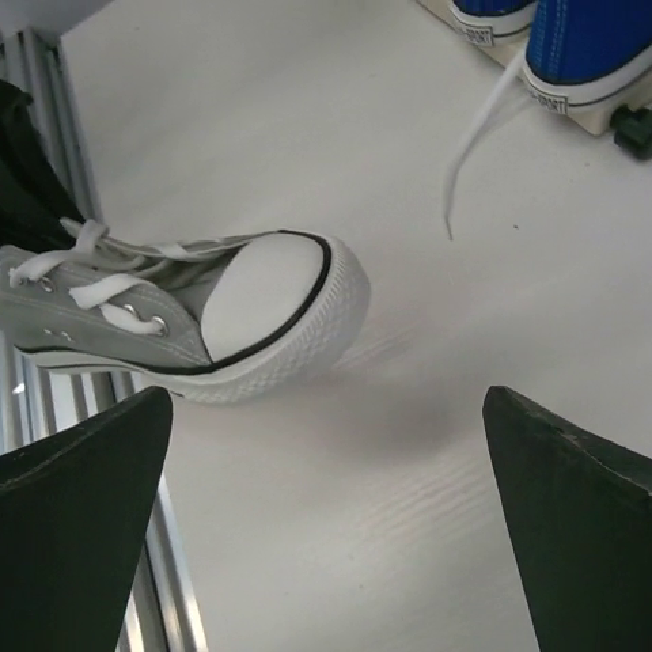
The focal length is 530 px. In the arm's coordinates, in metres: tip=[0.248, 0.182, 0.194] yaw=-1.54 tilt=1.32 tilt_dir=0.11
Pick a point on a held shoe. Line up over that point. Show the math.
Held shoe: at (218, 313)
Spot straight below the gripper: (423, 493)
Gap right in the image ≈ -0.055 m
Gap up in the image ≈ 0.052 m
Image right, in the arm's axes = (cos(yaw), sin(yaw)) = (cos(-1.54), sin(-1.54)) = (0.031, -1.000)
Image up, in the arm's axes = (-sin(yaw), cos(yaw)) = (1.000, 0.031)
Move = gap right * image right + gap up * image up = -0.055 * (0.031, -1.000) + 0.052 * (1.000, 0.031) = (0.050, 0.057) m
New position = tip + move = (0.248, 0.182) + (0.050, 0.057) = (0.298, 0.239) m
Length of the move = sqrt(0.050^2 + 0.057^2) = 0.076 m
Lined up before moving (within 0.02 m)? 0.076 >= 0.02, so no
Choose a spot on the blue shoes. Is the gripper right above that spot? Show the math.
Blue shoes: at (611, 34)
Spot straight below the gripper: (423, 493)
Gap right in the image ≈ 0.135 m
Gap up in the image ≈ 0.230 m
Image right, in the arm's axes = (cos(yaw), sin(yaw)) = (cos(-1.54), sin(-1.54)) = (0.031, -1.000)
Image up, in the arm's axes = (-sin(yaw), cos(yaw)) = (1.000, 0.031)
Move = gap right * image right + gap up * image up = 0.135 * (0.031, -1.000) + 0.230 * (1.000, 0.031) = (0.234, -0.128) m
New position = tip + move = (0.248, 0.182) + (0.234, -0.128) = (0.482, 0.054) m
Length of the move = sqrt(0.234^2 + (-0.128)^2) = 0.267 m
Lined up (within 0.02 m)? 0.267 >= 0.02, so no
